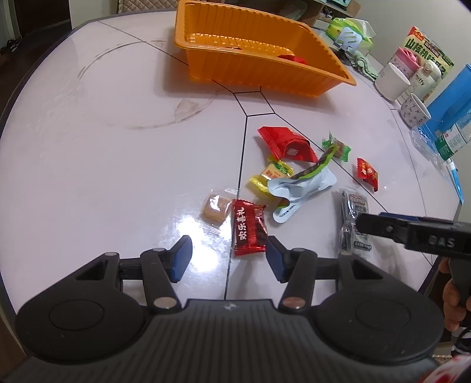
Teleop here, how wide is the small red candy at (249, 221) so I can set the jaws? Roughly 28 millimetres
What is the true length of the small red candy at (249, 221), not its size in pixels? Roughly 47 millimetres
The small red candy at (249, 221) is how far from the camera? Roughly 192 millimetres
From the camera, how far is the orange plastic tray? Roughly 344 millimetres
